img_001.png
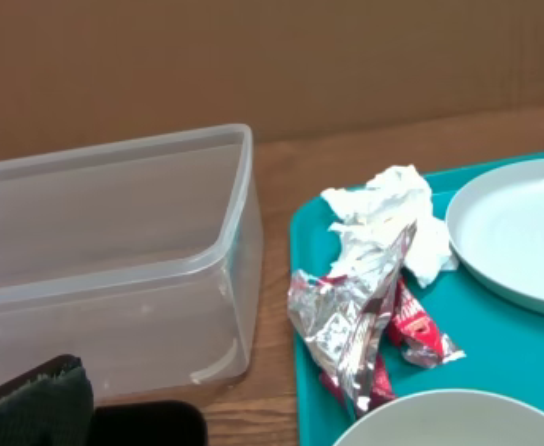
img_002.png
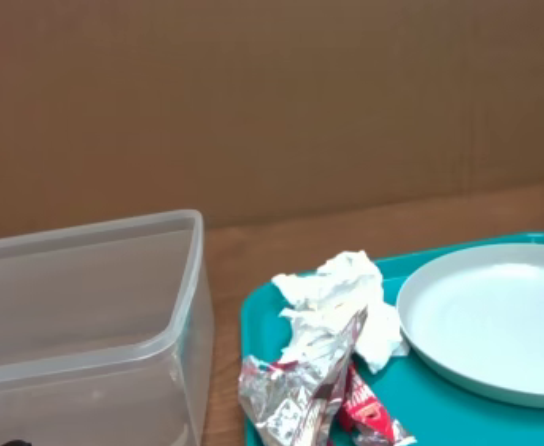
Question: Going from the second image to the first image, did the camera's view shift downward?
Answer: yes

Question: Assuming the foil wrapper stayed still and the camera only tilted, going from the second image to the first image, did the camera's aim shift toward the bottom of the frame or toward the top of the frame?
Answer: toward the bottom of the frame

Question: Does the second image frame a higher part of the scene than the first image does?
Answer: yes

